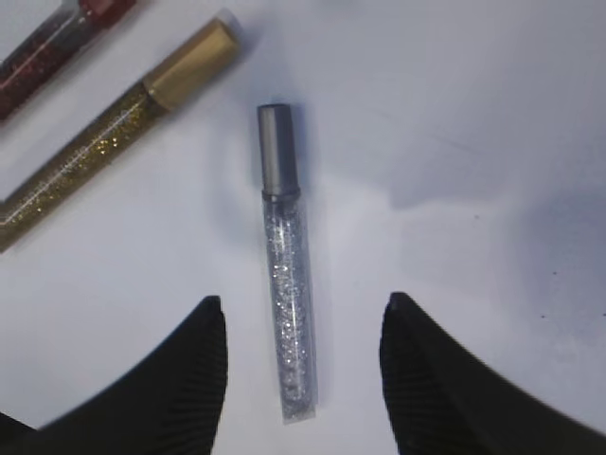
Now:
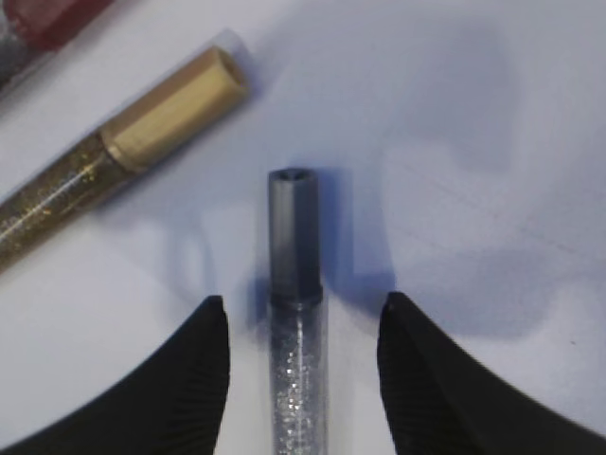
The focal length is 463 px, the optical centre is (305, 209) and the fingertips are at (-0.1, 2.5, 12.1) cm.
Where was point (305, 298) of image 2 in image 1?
[289, 193]
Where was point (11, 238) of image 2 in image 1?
[81, 163]
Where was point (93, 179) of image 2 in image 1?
[138, 116]
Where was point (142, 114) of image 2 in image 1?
[171, 65]
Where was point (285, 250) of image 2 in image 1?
[272, 158]
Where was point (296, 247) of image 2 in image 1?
[279, 155]
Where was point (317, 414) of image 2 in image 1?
[303, 283]
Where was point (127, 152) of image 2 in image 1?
[162, 93]
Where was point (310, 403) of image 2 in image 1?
[296, 272]
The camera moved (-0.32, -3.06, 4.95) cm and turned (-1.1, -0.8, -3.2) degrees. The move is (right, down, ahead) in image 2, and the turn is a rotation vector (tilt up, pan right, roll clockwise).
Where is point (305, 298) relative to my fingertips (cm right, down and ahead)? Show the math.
Match in image 1: (289, 193)
Lens distortion: small
With the camera's turn undone = (289, 193) rotated by (1.1, 0.8, 3.2) degrees = (297, 183)
Disparity in y = 183 - 298 = -115 px
Pixels from centre = 183 - 209 = -26 px
Depth = (focal length * move down - pixels from centre * move ahead) / disparity = (463 * (-3.06) - (-26) * 4.95) / (-115) = (-1416.78 - (-128.7)) / (-115) = -1288.08 / (-115) = 11.2 cm
Right of the camera = (x - centre x) * depth / focal length = (305 - 305) * 11.2 / 463 = 0.0 cm
Down from the camera = (y - centre y) * depth / focal length = (298 - 209) * 11.2 / 463 = 2.2 cm
Offset = (right, down, depth) - fingertips = (0.0, 2.2, 11.2) - (-0.1, 2.5, 12.1) = (0.1, -0.3, -0.9) cm
Between the fingers? yes
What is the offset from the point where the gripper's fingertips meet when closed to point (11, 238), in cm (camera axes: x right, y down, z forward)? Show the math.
Match in image 1: (81, 163)
Lens distortion: small
With the camera's turn undone = (81, 163) rotated by (1.1, 0.8, 3.2) degrees = (92, 142)
Disparity in y = 142 - 238 = -96 px
Pixels from centre = 142 - 209 = -67 px
Depth = (focal length * move down - pixels from centre * move ahead) / disparity = (463 * (-3.06) - (-67) * 4.95) / (-96) = (-1416.78 - (-331.65)) / (-96) = -1085.13 / (-96) = 11.3 cm
Right of the camera = (x - centre x) * depth / focal length = (11 - 305) * 11.3 / 463 = -7.2 cm
Down from the camera = (y - centre y) * depth / focal length = (238 - 209) * 11.3 / 463 = 0.7 cm
Offset = (right, down, depth) - fingertips = (-7.2, 0.7, 11.3) - (-0.1, 2.5, 12.1) = (-7.1, -1.8, -0.8) cm
Between the fingers? no
